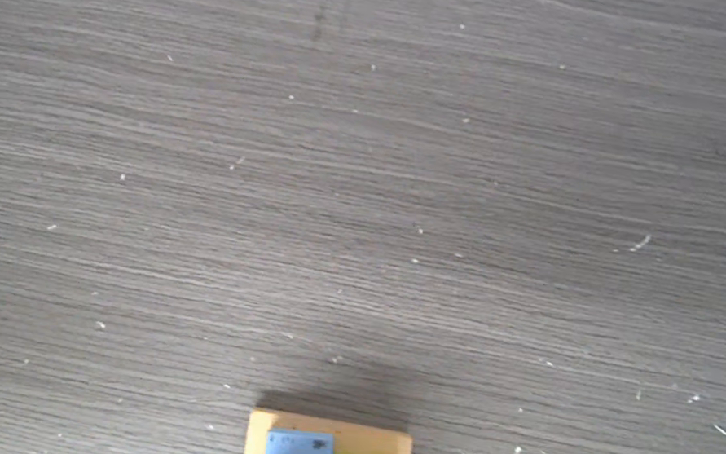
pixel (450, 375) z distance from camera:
26.2 cm.
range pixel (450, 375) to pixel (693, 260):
13.0 cm.
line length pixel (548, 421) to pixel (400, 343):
7.8 cm.
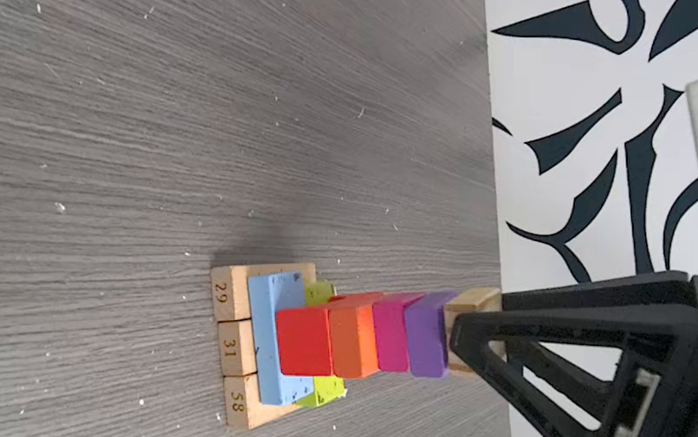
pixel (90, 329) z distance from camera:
21.5 cm.
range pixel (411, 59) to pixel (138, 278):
36.4 cm.
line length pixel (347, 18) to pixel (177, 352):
27.6 cm.
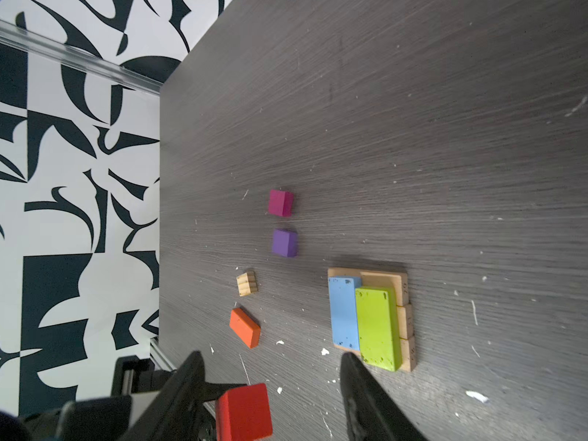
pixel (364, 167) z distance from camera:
25.9 cm.
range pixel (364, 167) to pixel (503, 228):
11.9 cm.
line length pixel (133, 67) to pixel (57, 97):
20.1 cm.
